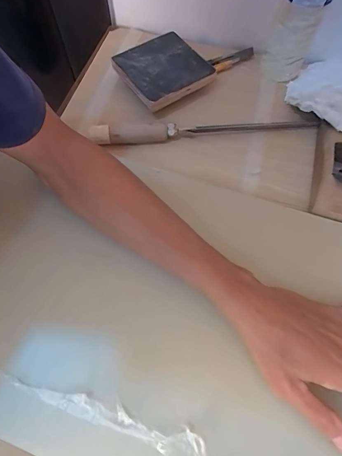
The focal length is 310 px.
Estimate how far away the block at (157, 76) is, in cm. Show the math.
Endpoints: (112, 57), (215, 75)
Physical size: about 16.5 cm
Apparent size = sqrt((215 - 112)^2 + (75 - 57)^2) = 105 px
Distance = focal length * physical size / apparent size = 310 * 16.5 / 105 = 48.7 cm
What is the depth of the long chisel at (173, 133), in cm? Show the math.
Endpoints: (87, 131), (315, 127)
Physical size: about 33.4 cm
Apparent size = sqrt((315 - 87)^2 + (131 - 127)^2) = 228 px
Distance = focal length * physical size / apparent size = 310 * 33.4 / 228 = 45.4 cm
